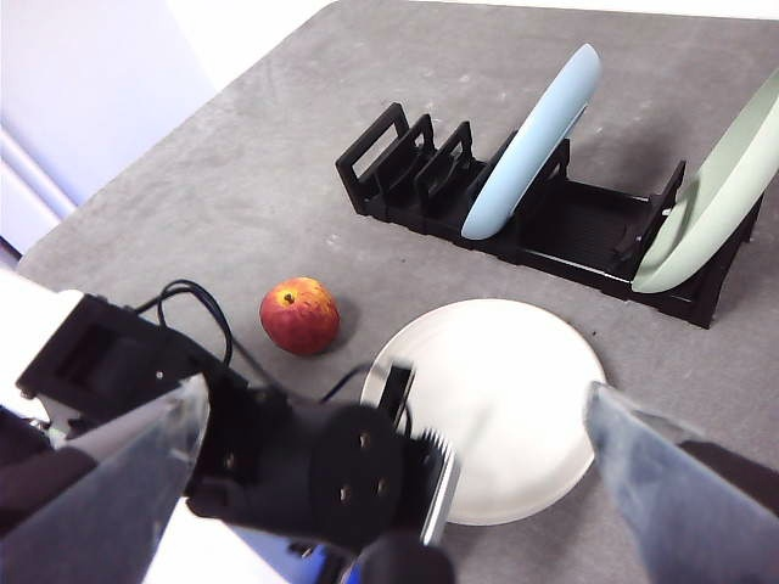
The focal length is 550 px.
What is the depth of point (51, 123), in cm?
138.0
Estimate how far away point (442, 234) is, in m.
0.598
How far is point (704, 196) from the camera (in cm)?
47.2
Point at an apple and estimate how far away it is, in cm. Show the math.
Pixel: (298, 313)
Edge pixels: (275, 286), (326, 346)
Apparent span = √((326 − 275)² + (346 − 286)²) = 79 px
Physical span ≈ 7.7 cm
Distance from the camera = focal length × physical span / apparent span = 550 × 7.7 / 79 = 53.6 cm
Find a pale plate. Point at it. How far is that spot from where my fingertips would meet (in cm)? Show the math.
Where the fingertips would meet: at (398, 396), depth ≈ 13.4 cm
Pale plate: at (504, 371), depth ≈ 48.6 cm
Ahead = object depth − fingertip depth = 48.6 − 13.4 = 35.2 cm
Right of the fingertips ≈ 9.3 cm
Down from the fingertips ≈ 4.6 cm
Total distance = √(ahead² + right² + down²) = √(35.2² + 9.3² + 4.6²) = 36.7 cm
